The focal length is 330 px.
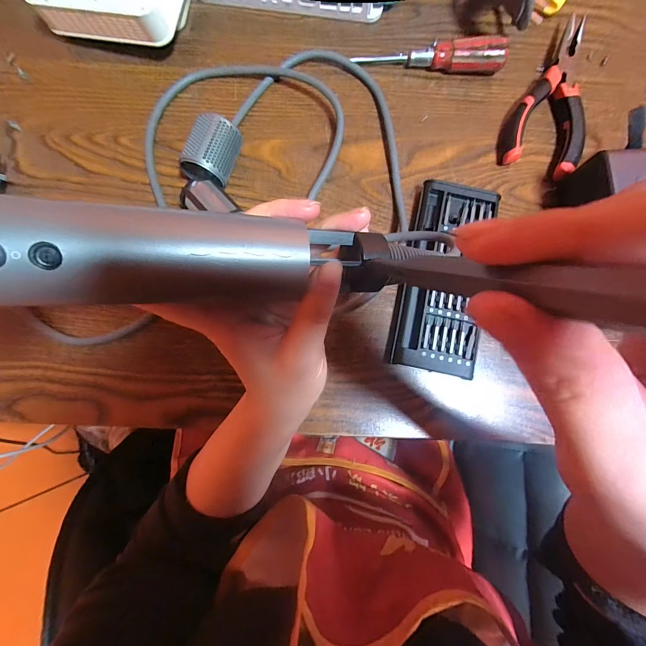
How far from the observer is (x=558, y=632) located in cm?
22.2

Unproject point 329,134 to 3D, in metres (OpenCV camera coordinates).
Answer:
(0.006, -0.165, 0.287)

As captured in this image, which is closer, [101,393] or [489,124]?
[101,393]

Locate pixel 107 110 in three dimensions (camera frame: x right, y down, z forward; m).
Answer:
(-0.186, -0.184, 0.284)

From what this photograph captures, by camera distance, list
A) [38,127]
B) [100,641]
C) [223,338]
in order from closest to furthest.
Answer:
1. [223,338]
2. [100,641]
3. [38,127]

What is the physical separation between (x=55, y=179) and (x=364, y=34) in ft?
0.985

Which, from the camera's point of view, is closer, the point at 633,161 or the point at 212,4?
the point at 633,161

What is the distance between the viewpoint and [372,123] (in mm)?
292

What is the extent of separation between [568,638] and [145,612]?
0.921 feet

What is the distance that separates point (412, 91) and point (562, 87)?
0.420 feet

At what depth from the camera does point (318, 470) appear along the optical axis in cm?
35.8

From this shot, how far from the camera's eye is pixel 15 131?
27.6 centimetres

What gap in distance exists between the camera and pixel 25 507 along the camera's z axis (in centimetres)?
70.1

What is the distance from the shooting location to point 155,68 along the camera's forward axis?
0.954 ft

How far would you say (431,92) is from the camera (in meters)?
0.297

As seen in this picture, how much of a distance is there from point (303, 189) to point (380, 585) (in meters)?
0.301

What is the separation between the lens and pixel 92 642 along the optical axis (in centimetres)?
19.5

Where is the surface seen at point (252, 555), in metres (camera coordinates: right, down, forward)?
(-0.054, 0.178, 0.252)

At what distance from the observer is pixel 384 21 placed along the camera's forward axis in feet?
0.999

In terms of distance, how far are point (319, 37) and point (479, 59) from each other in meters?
0.144

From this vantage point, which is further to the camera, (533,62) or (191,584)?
(533,62)

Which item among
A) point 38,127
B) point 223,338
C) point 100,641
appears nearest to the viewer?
point 223,338

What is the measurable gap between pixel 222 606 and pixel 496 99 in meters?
0.475
